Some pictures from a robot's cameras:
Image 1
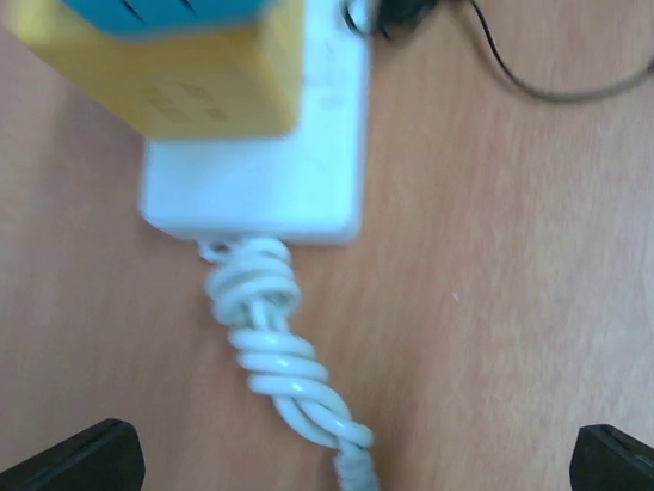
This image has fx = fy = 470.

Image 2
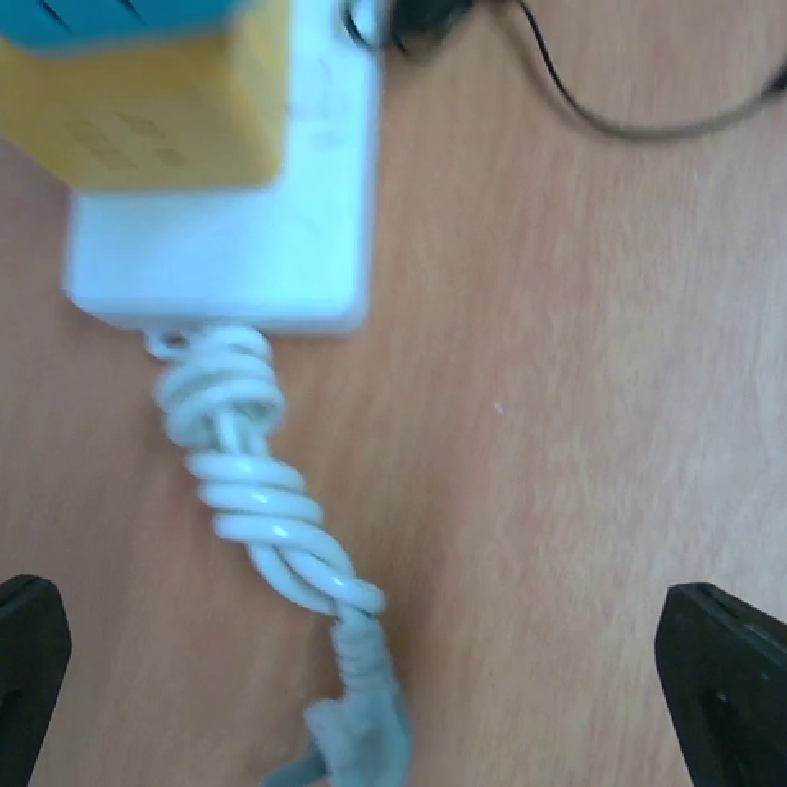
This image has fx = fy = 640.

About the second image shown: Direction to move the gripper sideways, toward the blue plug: left.
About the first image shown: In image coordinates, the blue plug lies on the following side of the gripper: left.
